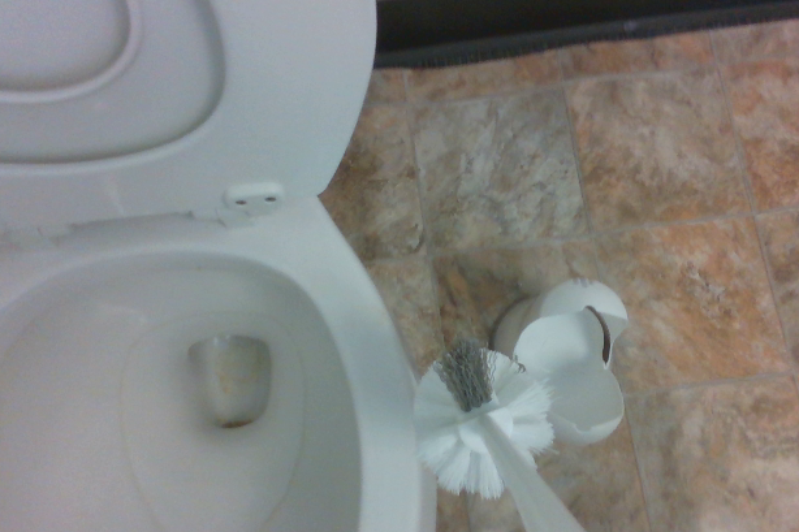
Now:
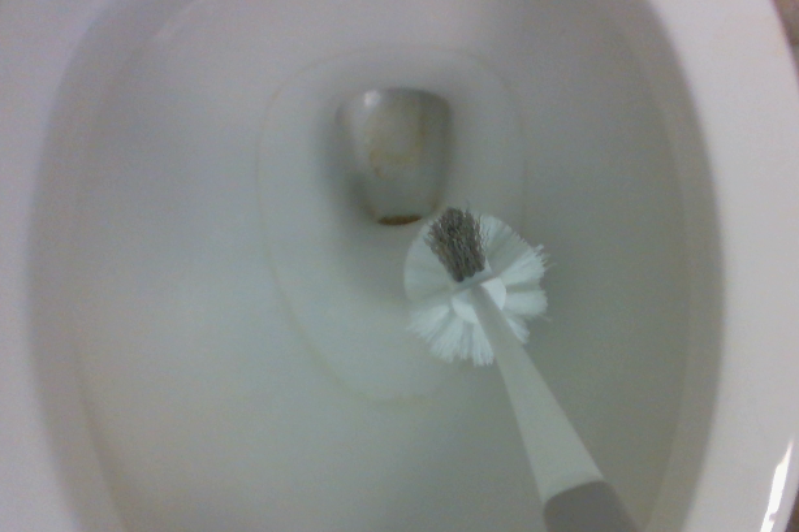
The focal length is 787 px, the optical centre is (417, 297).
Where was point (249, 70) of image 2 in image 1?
[110, 334]
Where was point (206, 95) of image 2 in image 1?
[79, 351]
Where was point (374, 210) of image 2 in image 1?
[219, 417]
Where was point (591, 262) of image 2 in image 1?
[333, 448]
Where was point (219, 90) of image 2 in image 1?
[88, 347]
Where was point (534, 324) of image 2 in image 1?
[305, 494]
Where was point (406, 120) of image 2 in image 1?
[248, 353]
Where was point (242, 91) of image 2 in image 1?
[107, 346]
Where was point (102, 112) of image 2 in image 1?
[2, 368]
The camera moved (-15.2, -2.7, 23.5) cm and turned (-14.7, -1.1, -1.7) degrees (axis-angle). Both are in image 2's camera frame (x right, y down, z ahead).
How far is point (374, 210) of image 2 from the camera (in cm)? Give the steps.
Match in image 1: (219, 417)
Lens distortion: small
With the camera's turn undone = (219, 417) rotated by (14.7, 1.1, 1.7) degrees = (236, 208)
Shift in x = 236 - 374 = -138 px
Pixels from centre = 236 - 417 = -181 px
Depth = (focal length · move right - pixels from centre · move ahead) / shift = (787 · (-15.2) - (-181) · 23.5) / (-138) = (-11962.4 - (-4253.5)) / (-138) = -7708.9 / (-138) = 55.9 cm
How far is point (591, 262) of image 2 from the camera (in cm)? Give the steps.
Match in image 1: (333, 448)
Lens distortion: small
With the camera's turn undone = (333, 448) rotated by (14.7, 1.1, 1.7) degrees = (348, 242)
Shift in x = 348 - 591 = -243 px
Pixels from centre = 348 - 417 = -69 px
Depth = (focal length · move right - pixels from centre · move ahead) / shift = (787 · (-15.2) - (-69) · 23.5) / (-243) = (-11962.4 - (-1621.5)) / (-243) = -10340.9 / (-243) = 42.6 cm
